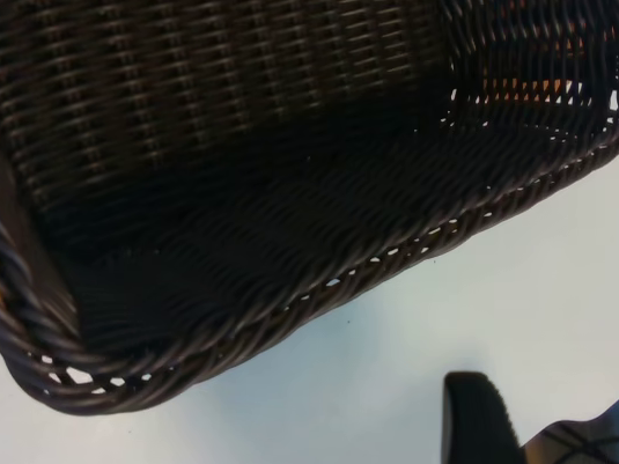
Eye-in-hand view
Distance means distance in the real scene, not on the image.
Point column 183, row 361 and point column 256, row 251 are 45 millimeters apart.
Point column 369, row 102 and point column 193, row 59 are 76 millimeters apart.
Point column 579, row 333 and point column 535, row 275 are 65 millimeters apart.
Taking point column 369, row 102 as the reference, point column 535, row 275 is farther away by 92 millimeters.
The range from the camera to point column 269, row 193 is 217 millimeters.
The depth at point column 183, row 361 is 148 millimeters.
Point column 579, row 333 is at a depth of 368 millimeters.
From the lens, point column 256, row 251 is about 181 millimeters away.
